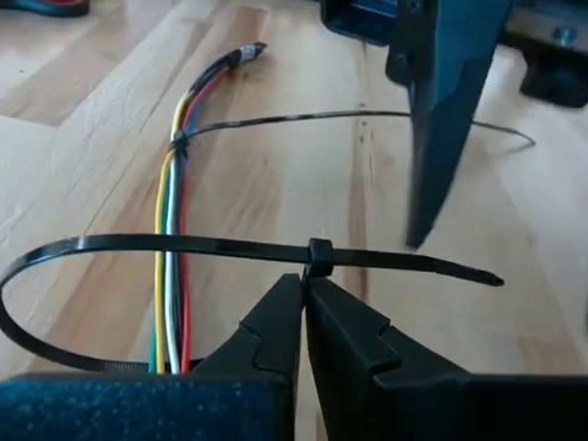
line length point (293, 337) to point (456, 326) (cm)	12.5
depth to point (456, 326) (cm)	17.1
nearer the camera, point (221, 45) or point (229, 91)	point (229, 91)
